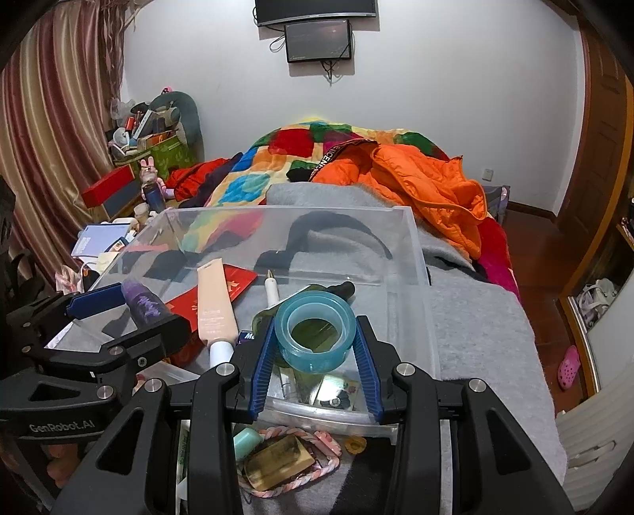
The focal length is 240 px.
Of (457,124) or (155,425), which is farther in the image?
(457,124)

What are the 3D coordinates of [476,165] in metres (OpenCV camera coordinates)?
(1.227, -0.726, 1.418)

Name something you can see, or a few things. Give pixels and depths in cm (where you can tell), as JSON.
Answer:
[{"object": "clear plastic bin", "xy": [416, 254]}, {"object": "bar", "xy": [277, 460], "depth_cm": 10.6}, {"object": "blue tape roll", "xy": [315, 337]}]

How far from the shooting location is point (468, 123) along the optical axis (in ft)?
4.016

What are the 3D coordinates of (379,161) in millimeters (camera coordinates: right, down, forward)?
(124, -187, 414)

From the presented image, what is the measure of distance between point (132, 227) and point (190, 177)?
0.431 m

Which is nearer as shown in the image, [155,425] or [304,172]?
[155,425]

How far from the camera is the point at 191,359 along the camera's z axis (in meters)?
0.175

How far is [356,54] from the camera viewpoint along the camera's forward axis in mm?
1088

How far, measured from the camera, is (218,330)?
0.579 feet

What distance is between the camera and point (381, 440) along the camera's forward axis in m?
0.124

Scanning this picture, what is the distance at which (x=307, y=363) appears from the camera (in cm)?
10.2

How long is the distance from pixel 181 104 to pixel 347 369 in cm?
198.2

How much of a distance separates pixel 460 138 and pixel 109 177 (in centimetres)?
212.8

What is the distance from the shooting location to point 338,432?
0.122 meters

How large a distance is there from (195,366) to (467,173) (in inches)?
77.65

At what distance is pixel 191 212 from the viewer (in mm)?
231
